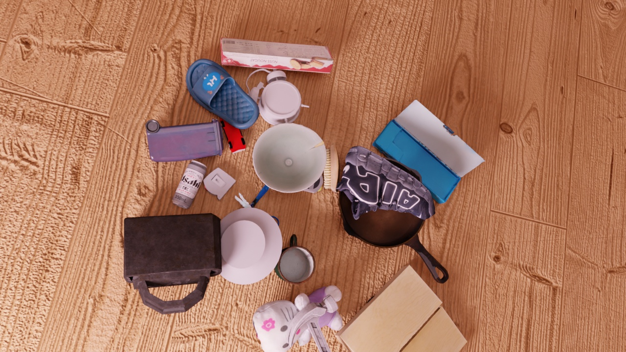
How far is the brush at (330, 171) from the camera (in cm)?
111.2
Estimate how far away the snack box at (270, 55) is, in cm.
111.0
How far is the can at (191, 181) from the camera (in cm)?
102.4
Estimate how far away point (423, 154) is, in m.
1.133
